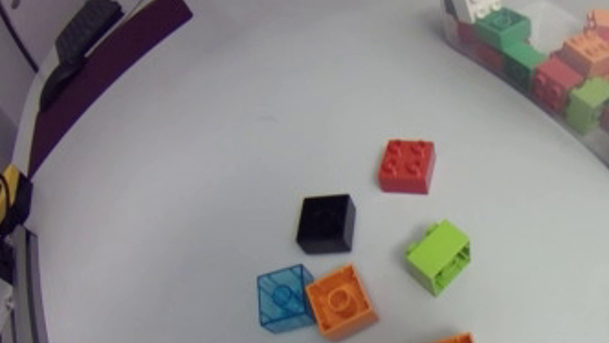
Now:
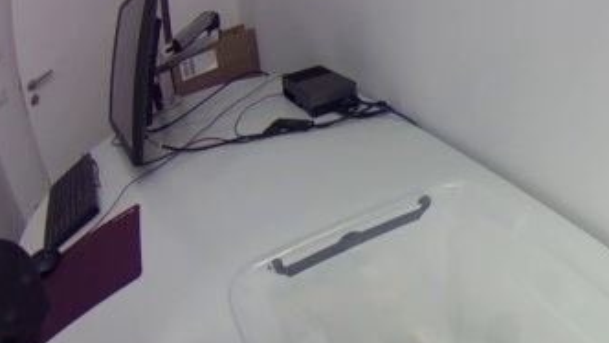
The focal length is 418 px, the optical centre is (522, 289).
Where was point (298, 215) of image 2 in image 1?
out of view
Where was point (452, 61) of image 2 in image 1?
out of view
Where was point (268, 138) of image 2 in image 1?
out of view
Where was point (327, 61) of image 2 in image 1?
out of view
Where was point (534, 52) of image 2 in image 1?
out of view
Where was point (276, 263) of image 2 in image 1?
out of view
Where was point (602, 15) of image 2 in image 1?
out of view
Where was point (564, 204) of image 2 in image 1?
out of view
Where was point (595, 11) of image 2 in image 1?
out of view
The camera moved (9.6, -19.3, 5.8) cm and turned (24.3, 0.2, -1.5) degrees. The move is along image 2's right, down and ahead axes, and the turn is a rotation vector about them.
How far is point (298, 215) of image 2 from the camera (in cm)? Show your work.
Same point in image 1: out of view, so can't triangulate
Depth ~ 53.2 cm
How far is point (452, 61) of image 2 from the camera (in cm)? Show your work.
Same point in image 1: out of view, so can't triangulate
Depth ~ 61.9 cm
